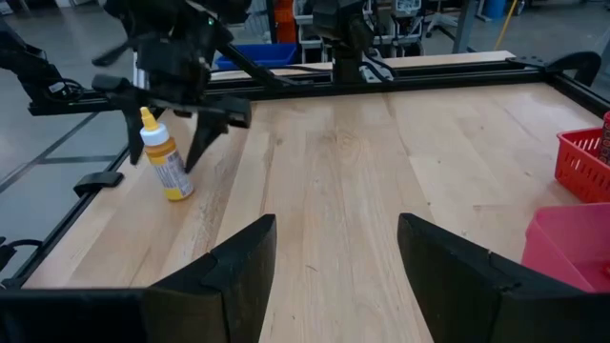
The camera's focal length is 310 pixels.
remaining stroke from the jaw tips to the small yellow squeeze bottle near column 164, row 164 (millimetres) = 236
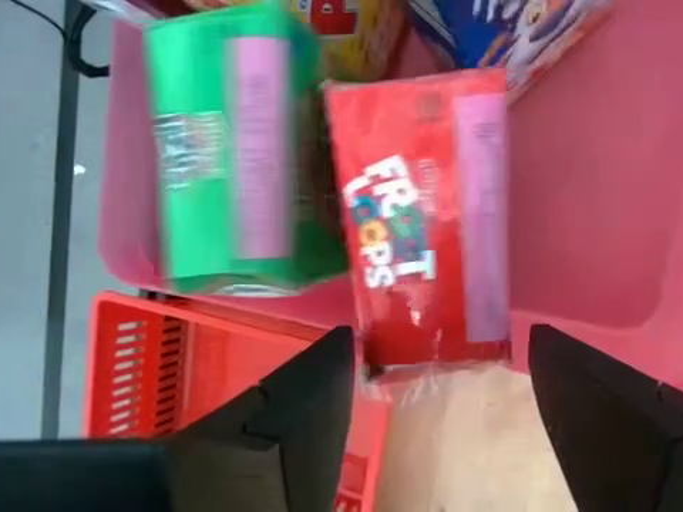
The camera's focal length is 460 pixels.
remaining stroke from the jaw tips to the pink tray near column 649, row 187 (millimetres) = 99
